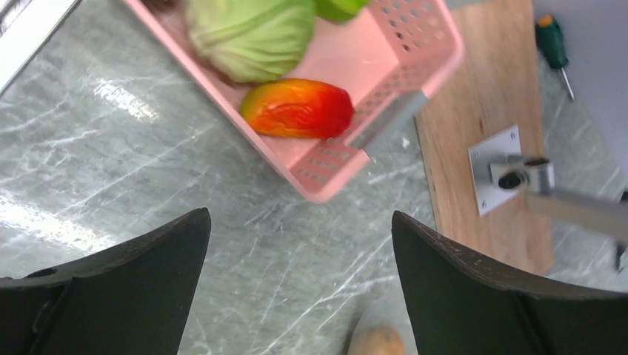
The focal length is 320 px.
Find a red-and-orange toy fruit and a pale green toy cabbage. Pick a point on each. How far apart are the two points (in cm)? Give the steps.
Red-and-orange toy fruit: pixel (300, 109), depth ≈ 27.2 cm
Pale green toy cabbage: pixel (247, 33), depth ≈ 22.3 cm
Difference across the image ≈ 5.5 cm
Depth difference = 27.2 - 22.3 = 4.9 cm
Total distance = √(difference across the image² + depth difference²) = √(5.5² + 4.9²) = 7.4 cm
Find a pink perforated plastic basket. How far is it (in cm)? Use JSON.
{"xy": [326, 166], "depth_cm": 28.1}
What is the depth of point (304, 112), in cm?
27.4
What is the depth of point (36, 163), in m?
0.246
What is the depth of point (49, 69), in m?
0.241
